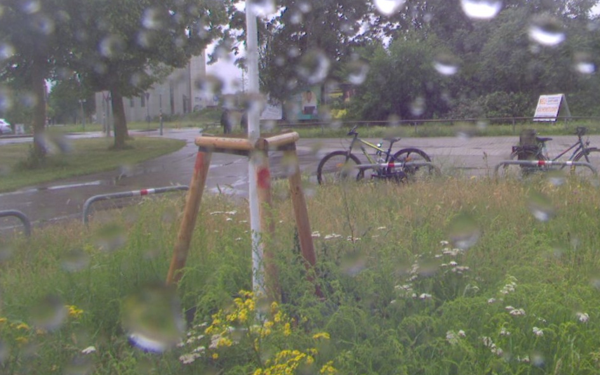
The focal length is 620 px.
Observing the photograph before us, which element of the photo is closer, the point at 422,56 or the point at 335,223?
the point at 335,223

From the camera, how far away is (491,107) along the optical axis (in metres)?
38.8

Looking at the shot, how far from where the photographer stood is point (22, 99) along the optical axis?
68140 millimetres

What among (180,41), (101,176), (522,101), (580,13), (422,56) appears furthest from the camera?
(580,13)

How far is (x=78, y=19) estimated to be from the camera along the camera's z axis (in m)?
16.9

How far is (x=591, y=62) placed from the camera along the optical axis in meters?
37.6

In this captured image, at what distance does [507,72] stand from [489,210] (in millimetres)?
35412

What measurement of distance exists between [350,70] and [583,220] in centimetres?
3831

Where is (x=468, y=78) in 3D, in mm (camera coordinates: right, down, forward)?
(11682, -7242, 41708)

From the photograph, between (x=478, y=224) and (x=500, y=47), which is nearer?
(x=478, y=224)

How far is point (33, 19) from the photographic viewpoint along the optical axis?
1777 centimetres

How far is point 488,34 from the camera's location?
144 ft

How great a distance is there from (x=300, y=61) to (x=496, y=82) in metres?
15.7

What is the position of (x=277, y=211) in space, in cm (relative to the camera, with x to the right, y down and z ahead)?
(-23, 26, 744)

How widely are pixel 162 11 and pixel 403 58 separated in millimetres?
18523

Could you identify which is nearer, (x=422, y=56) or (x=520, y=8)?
(x=422, y=56)

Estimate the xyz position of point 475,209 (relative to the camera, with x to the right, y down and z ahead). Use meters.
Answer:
(1.89, 0.24, 6.55)

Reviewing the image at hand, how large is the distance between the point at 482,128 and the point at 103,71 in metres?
18.2

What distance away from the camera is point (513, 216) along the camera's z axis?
6.23 meters

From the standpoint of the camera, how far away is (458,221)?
20.8 ft

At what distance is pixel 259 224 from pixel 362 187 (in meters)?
2.74

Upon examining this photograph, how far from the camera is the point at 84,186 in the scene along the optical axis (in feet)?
45.1

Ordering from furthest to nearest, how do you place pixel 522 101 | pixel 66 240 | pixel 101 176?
pixel 522 101, pixel 101 176, pixel 66 240
